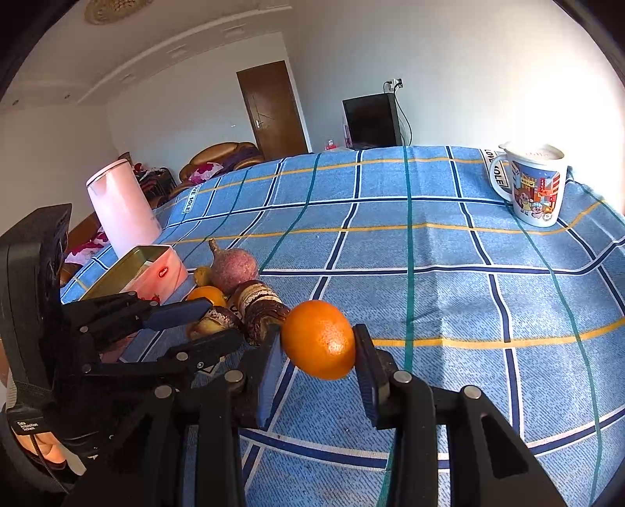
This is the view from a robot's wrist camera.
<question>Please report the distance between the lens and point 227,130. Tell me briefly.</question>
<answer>Along the camera's viewing axis, point 227,130 is 352.2cm out.</answer>
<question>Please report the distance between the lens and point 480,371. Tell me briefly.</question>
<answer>Along the camera's viewing axis, point 480,371 is 11.5cm out.</answer>
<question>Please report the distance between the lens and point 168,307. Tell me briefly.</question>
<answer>Along the camera's viewing axis, point 168,307 is 15.2cm out.</answer>
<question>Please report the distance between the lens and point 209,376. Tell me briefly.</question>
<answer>Along the camera's viewing axis, point 209,376 is 16.1cm out.</answer>
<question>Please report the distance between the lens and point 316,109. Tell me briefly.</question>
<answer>Along the camera's viewing axis, point 316,109 is 304.0cm out.</answer>
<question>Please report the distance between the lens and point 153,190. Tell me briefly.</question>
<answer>Along the camera's viewing axis, point 153,190 is 309.6cm out.</answer>
